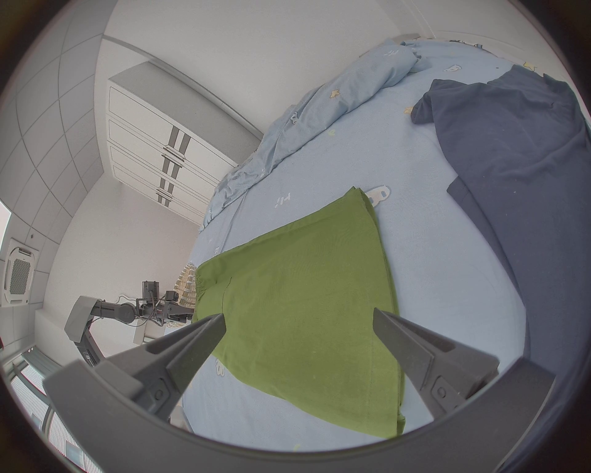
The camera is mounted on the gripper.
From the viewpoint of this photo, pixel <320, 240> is 226 millimeters away.
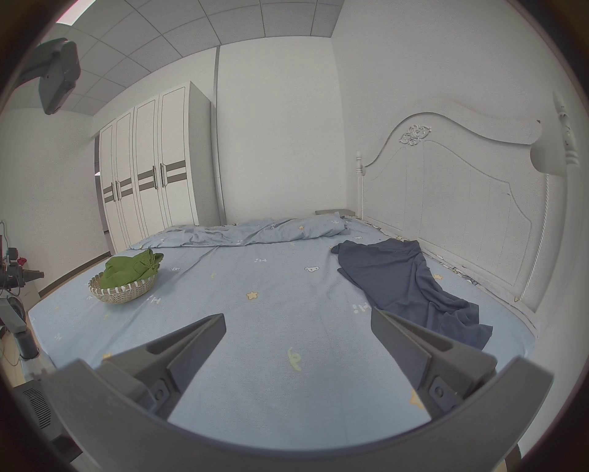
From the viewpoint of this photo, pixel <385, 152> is 852 millimeters away.
